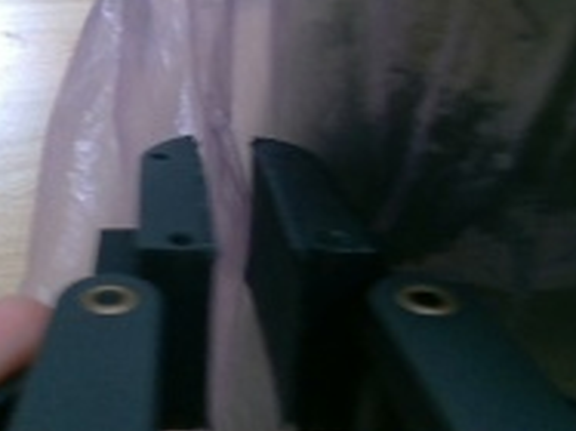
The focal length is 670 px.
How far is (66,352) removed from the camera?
0.199 feet

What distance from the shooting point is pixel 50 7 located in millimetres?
367

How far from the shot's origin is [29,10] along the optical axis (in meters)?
0.358

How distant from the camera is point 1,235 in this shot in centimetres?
24.6

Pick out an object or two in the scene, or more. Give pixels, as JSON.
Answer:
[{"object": "lilac bag liner", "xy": [130, 96]}]

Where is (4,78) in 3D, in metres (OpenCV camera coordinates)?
(-0.140, -0.068, 0.309)

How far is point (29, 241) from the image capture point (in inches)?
9.73

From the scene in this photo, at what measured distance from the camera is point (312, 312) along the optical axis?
0.080 metres

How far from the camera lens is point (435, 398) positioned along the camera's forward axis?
6.2 cm

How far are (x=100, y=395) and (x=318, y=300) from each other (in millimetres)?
31

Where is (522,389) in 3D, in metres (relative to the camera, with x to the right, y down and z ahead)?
(0.020, 0.015, 0.064)

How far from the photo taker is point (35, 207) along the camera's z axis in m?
0.258
